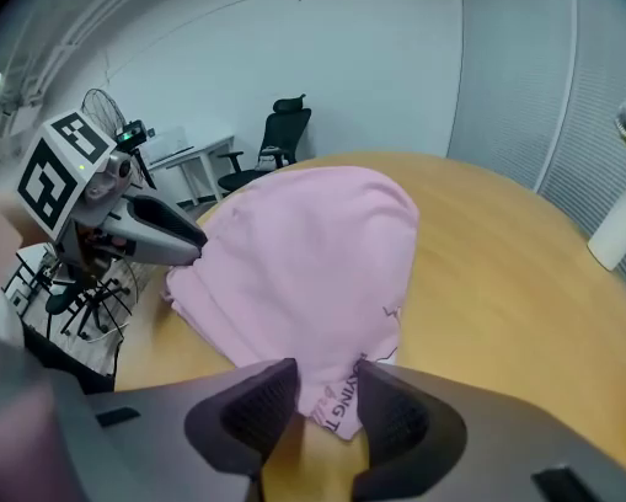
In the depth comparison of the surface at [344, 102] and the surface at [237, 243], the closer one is the surface at [237, 243].
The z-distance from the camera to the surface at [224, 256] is one hundred forty-eight millimetres.
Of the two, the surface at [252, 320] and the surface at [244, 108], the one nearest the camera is the surface at [252, 320].
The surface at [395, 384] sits fifty-nine millimetres from the camera.
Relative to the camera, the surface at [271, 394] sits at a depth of seventy millimetres.
